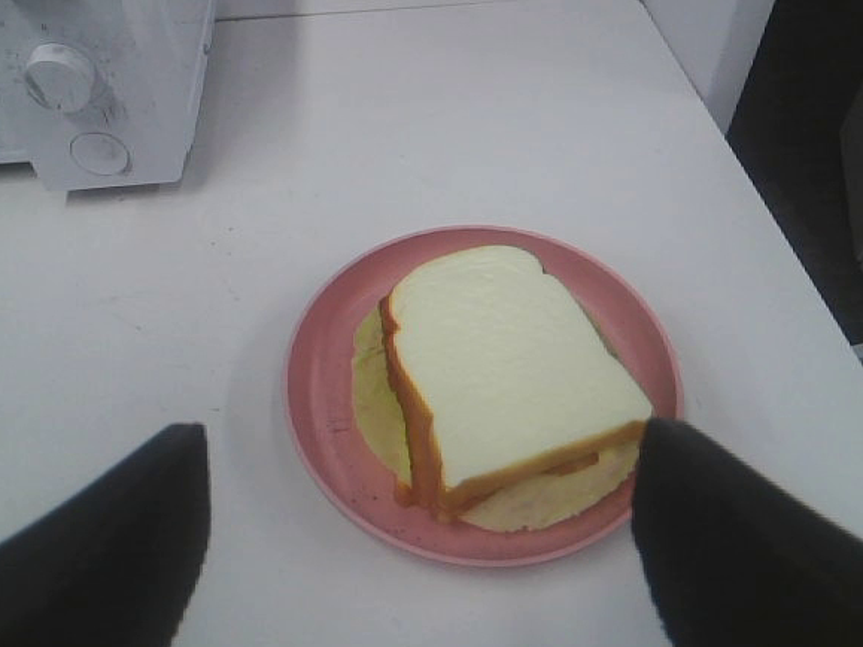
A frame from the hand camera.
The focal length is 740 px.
- Left/right offset of the sandwich at (503, 379) with respect to the end effector? No need to be exact. Answer in a sentence.
- Centering the tool tip on the sandwich at (503, 379) calls for a sideways translation of 4 centimetres right.
- Approach-axis distance from fingertips to the sandwich at (503, 379), please. No need to be exact. Answer in a sentence.
- Along the tool axis, the sandwich at (503, 379) sits beyond the tool tip by 22 centimetres.
- sideways move needed to align with the round pink plate at (324, 401)? No need to be exact. Answer in a sentence.
- Taken left-right from the claw, the round pink plate at (324, 401) is located 5 centimetres left.
- How far ahead of the fingertips is the round pink plate at (324, 401), measured along the gripper's pointing direction? No need to be exact. Answer in a sentence.
- The approach-axis offset between the TCP and the round pink plate at (324, 401) is 26 centimetres.
